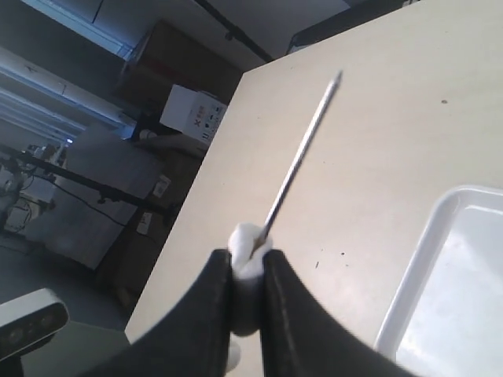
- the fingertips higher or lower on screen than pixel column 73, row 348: higher
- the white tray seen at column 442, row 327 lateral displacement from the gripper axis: right by 16.4 cm
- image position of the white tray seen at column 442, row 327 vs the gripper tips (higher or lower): lower
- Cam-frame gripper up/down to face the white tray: down
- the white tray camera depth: 32.8 cm
